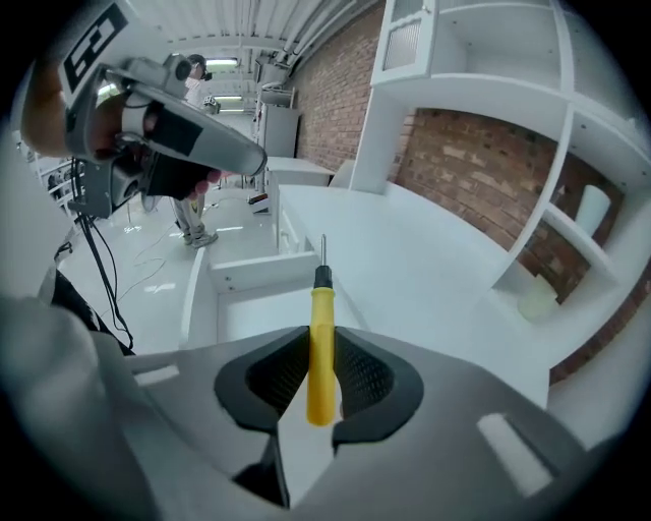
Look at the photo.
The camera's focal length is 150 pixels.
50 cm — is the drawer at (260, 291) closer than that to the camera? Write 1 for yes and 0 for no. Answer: 1
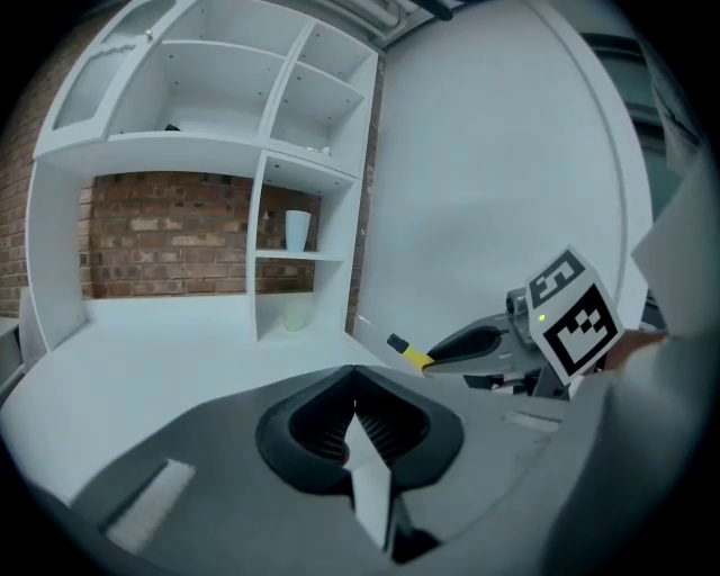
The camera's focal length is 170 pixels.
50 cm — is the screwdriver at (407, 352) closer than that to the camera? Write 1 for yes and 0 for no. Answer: 1
